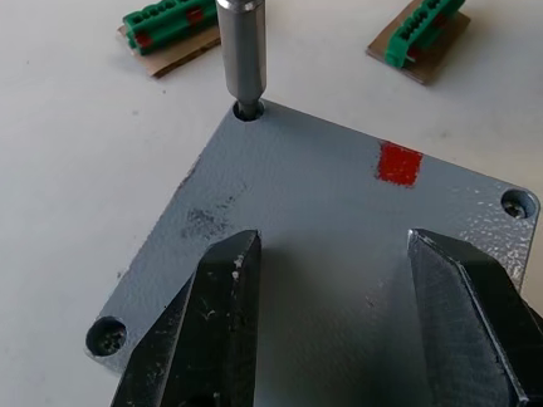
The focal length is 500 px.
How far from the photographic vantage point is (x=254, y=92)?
106 millimetres

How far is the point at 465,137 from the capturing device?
0.179m

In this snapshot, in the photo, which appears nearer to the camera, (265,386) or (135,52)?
(265,386)

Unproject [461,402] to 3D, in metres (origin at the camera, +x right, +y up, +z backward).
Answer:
(0.028, -0.029, -0.070)

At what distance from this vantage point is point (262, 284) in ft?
0.325

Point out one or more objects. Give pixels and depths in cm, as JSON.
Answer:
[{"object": "lid", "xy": [336, 283], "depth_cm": 9.9}]

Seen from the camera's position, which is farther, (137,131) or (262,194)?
(137,131)

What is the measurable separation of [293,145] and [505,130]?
0.352 feet

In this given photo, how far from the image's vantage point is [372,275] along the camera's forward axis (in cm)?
9.9

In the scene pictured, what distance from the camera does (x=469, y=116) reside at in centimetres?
18.4

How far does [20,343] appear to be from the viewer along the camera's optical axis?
139 millimetres

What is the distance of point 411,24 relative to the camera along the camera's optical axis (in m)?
0.186

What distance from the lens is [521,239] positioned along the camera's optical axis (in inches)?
4.02

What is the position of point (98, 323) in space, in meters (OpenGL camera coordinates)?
(-0.031, -0.022, -0.091)

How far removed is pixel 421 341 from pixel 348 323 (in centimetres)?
1.4

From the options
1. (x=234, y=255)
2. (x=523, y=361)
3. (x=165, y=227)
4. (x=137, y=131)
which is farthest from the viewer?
(x=137, y=131)

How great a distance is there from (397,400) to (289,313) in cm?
2.5

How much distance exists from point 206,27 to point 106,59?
0.042 metres
